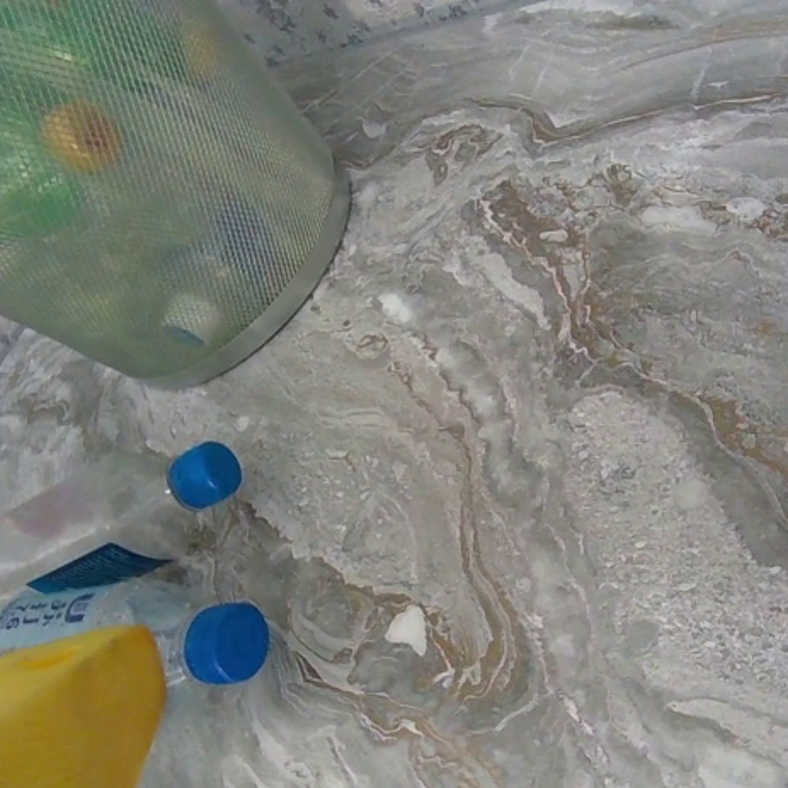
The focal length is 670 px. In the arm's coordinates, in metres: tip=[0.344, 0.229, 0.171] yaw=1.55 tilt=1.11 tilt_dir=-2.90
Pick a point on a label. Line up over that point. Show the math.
Label: at (113, 564)
Spot straight below the gripper: (716, 760)
Error right in the picture ≈ -0.270 m
Error up in the picture ≈ 0.101 m
Picture right, in the arm's axes = (cos(yaw), sin(yaw)) = (cos(1.55), sin(1.55)) = (0.021, 1.000)
Picture up, in the arm's axes = (-sin(yaw), cos(yaw)) = (-1.000, 0.021)
Move = error right * picture right + error up * picture up = -0.270 * (0.021, 1.000) + 0.101 * (-1.000, 0.021) = (-0.107, -0.268) m
New position = tip + move = (0.344, 0.229) + (-0.107, -0.268) = (0.237, -0.039) m
Length of the move = sqrt((-0.107)^2 + (-0.268)^2) = 0.289 m
Lined up before moving (within 0.02 m)? 0.289 >= 0.02, so no
